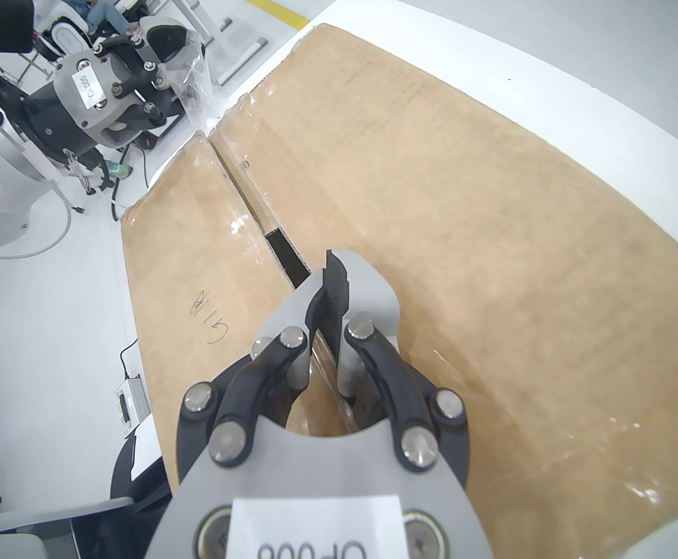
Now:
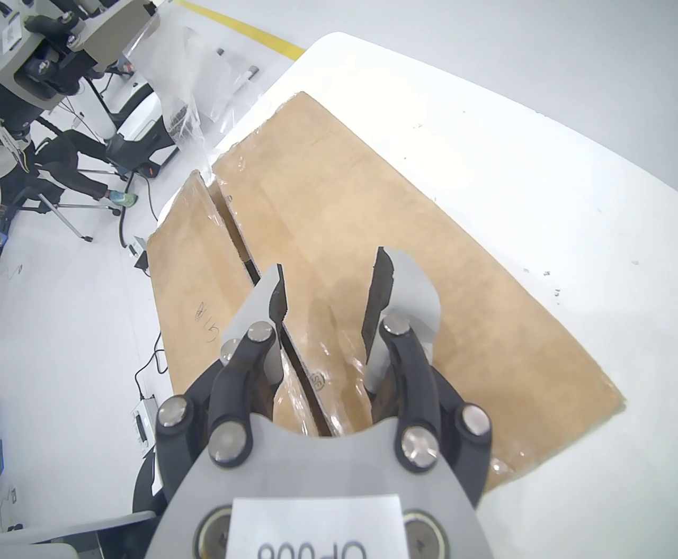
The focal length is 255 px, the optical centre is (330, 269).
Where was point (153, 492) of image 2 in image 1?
[132, 477]
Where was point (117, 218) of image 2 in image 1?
[110, 190]
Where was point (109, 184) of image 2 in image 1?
[104, 154]
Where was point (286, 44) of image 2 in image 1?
[298, 17]
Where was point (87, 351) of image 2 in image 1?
[72, 325]
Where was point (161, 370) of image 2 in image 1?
hidden
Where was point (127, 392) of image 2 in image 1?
[111, 371]
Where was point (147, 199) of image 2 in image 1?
[142, 171]
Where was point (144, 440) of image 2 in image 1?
[127, 420]
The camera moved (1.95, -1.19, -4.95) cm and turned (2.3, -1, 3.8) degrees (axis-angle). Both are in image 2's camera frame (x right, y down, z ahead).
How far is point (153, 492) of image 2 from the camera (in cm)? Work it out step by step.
Match in image 1: (132, 477)
Lens distortion: too large to triangulate
Estimated depth ≈ 69.1 cm
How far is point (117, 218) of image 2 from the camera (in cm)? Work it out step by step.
Match in image 1: (110, 190)
Lens distortion: too large to triangulate
Estimated depth ≈ 196.4 cm
